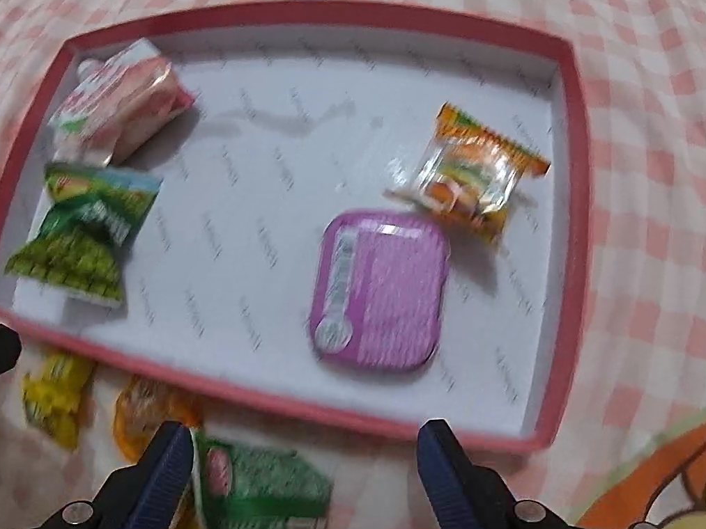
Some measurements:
**Question:** Which is it in the photo: is the colourful packet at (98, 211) to the left or to the right of the shallow red-rimmed box at (269, 73)?
[A] left [B] right
**Answer:** A

**Question:** Is the purple case at (385, 262) too wide to fit between the fingers when they open to 6 centimetres?
[A] No [B] Yes
**Answer:** A

**Question:** Using the shallow red-rimmed box at (269, 73) as the anchor, say whether the purple case at (385, 262) is right or left of it in the image.
[A] right [B] left
**Answer:** A

**Question:** To be placed on the purple case at (385, 262), does the shallow red-rimmed box at (269, 73) have to go down or up in the frame?
[A] up [B] down
**Answer:** B

**Question:** Up or down in the image: which way must the shallow red-rimmed box at (269, 73) move to reach the colourful packet?
[A] down [B] up
**Answer:** A

